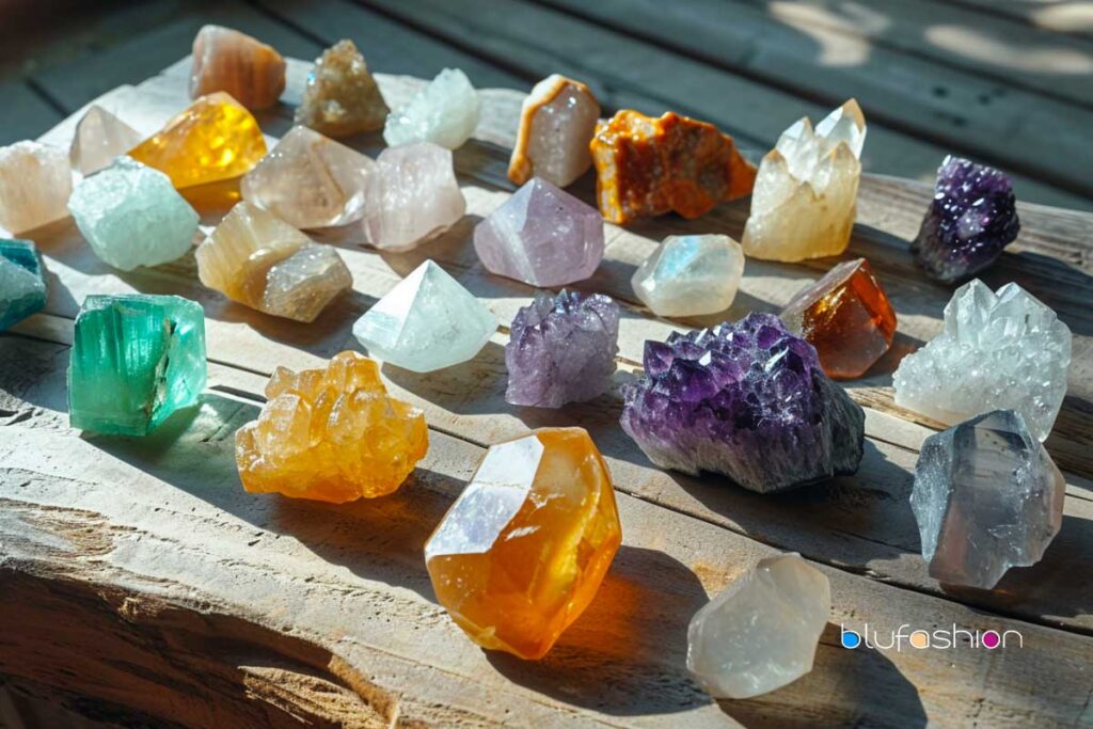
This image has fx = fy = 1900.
### Do you know how wide the milky white stone located at (x=989, y=360) is?
4.9 cm

### Estimate the distance from the camera to the large orange crystal located at (x=526, y=541).
45.0 cm

### Determine whether the teal green crystal located at (x=135, y=362) is narrower than 2 cm. Write 1 for yes and 0 for no.
0

### Would you say the large orange crystal located at (x=526, y=541) is wider than 2.5 cm? Write 1 for yes and 0 for no.
1

### I want to know how far the milky white stone located at (x=989, y=360) is from the camera.
50.9 cm

### I need the length of the large orange crystal located at (x=526, y=541).
5.7 cm

### Whats the length of the rough uncut crystal located at (x=742, y=408)
6.2 cm

